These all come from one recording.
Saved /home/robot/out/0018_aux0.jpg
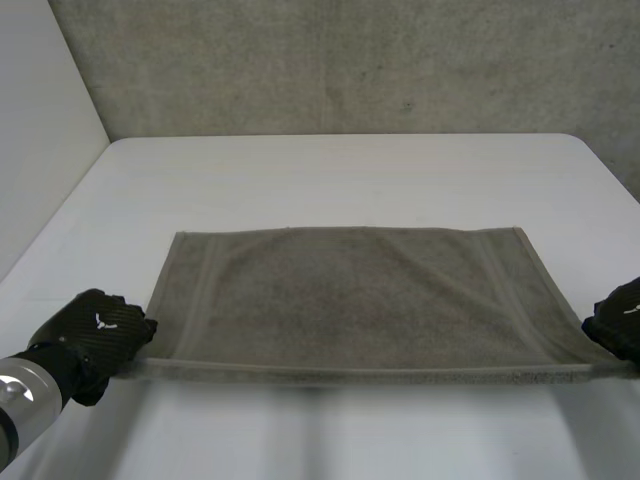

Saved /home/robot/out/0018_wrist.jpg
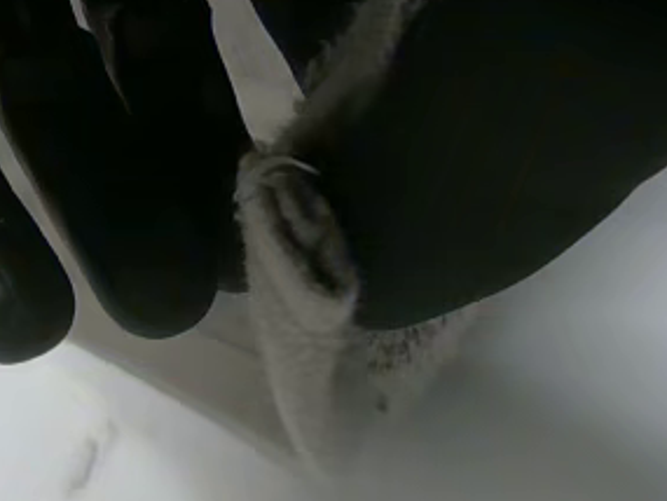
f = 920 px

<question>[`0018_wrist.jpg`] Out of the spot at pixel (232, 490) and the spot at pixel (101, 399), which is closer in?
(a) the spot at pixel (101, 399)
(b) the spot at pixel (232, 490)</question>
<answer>(b)</answer>
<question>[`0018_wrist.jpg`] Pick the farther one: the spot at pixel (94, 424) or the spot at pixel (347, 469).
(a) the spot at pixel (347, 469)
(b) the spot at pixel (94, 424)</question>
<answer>(b)</answer>
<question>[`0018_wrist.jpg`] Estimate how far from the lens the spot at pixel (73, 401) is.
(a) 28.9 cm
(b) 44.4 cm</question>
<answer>(a)</answer>
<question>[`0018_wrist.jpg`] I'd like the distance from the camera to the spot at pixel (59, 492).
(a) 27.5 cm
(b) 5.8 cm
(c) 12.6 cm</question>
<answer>(a)</answer>
